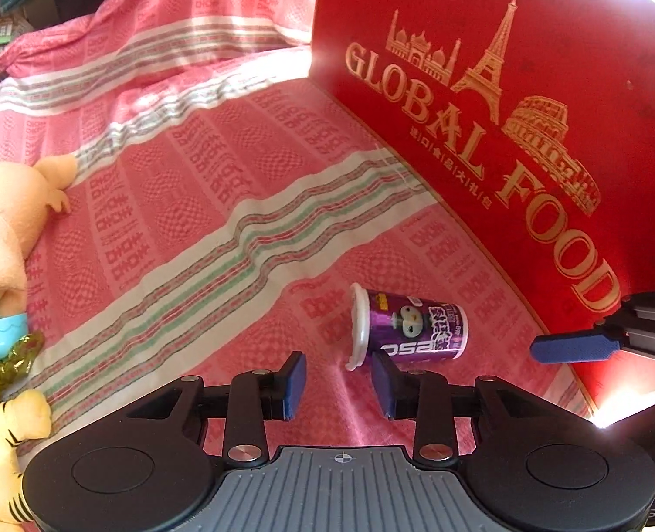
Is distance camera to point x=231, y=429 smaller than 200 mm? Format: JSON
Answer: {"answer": true}
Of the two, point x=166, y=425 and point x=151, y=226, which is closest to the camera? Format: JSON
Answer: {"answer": "point x=166, y=425"}
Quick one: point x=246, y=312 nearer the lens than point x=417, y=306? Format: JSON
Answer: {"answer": false}
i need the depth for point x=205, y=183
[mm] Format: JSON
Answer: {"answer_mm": 268}
